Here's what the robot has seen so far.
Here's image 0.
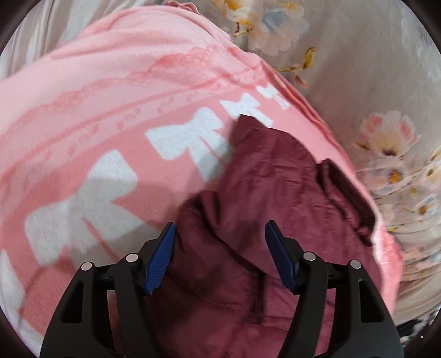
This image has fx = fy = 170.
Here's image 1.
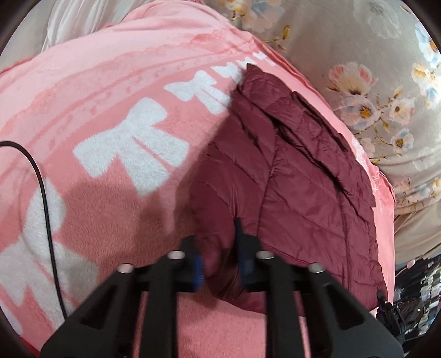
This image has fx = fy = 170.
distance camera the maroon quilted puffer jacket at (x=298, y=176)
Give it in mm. Approximately 218 millimeters.
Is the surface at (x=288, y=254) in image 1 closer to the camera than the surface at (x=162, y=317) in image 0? Nope.
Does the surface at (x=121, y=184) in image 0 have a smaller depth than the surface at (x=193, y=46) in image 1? Yep.
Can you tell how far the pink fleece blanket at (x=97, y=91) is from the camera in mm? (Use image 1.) Approximately 156 millimeters.
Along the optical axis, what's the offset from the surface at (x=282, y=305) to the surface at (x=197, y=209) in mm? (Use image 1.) Approximately 77 millimeters.
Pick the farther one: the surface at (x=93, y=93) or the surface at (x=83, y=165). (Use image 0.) The surface at (x=93, y=93).
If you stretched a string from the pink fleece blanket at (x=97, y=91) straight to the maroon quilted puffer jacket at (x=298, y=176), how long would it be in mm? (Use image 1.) Approximately 298 millimeters.
